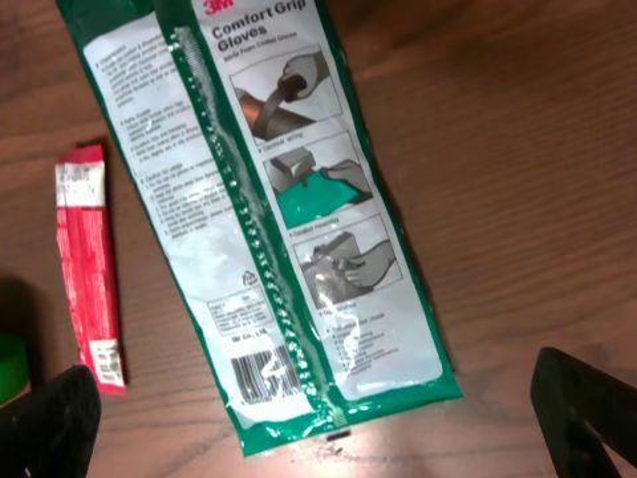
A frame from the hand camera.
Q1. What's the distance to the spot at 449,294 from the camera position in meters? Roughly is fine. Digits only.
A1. 0.25

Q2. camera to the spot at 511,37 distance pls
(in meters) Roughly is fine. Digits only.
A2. 0.23

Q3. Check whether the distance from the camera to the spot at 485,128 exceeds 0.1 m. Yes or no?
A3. yes

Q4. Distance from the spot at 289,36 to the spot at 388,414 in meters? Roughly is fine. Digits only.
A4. 0.22

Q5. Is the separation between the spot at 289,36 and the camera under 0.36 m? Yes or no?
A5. yes

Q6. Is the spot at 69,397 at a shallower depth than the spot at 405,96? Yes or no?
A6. yes

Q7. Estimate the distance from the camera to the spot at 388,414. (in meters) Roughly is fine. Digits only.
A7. 0.26

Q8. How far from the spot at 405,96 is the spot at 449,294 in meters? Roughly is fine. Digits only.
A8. 0.12

